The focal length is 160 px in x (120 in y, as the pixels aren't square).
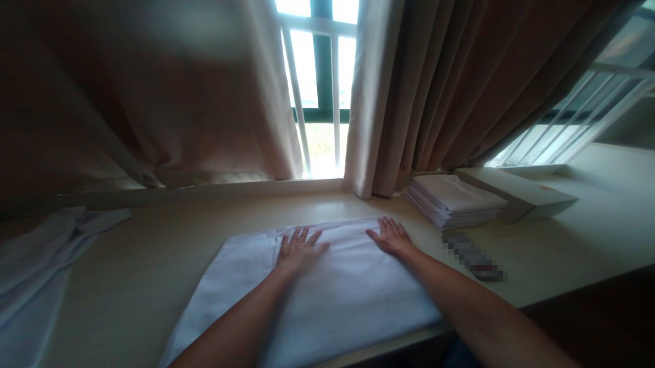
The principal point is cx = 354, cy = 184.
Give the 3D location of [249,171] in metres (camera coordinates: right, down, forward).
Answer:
(-0.424, -0.072, 0.653)

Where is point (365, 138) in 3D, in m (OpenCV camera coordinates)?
(0.037, -0.208, 0.540)

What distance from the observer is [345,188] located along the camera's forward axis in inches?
28.72

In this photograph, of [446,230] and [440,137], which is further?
[440,137]

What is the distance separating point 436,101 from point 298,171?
0.617 m

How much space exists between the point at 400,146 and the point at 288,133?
0.402 meters

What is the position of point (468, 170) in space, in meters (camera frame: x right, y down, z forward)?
(0.550, -0.092, 0.784)

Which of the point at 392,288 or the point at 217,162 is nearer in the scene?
the point at 392,288

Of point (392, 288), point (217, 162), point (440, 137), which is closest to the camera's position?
point (392, 288)

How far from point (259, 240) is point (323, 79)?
28.23 inches

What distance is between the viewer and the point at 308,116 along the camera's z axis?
64.5 cm

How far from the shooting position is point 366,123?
513mm

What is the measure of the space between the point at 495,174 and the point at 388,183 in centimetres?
53.9

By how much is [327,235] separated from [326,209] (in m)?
0.330

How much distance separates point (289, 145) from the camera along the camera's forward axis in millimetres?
603

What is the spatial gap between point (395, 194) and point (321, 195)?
0.345 metres

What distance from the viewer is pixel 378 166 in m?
0.590

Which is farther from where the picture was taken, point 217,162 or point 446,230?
point 217,162

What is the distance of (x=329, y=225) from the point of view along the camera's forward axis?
54.0 cm

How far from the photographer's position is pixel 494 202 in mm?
486

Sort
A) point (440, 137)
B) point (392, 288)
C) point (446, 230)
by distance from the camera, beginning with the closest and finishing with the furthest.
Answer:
point (392, 288) → point (446, 230) → point (440, 137)

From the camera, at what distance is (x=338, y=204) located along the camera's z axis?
2.622 feet

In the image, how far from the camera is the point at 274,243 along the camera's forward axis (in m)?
0.461
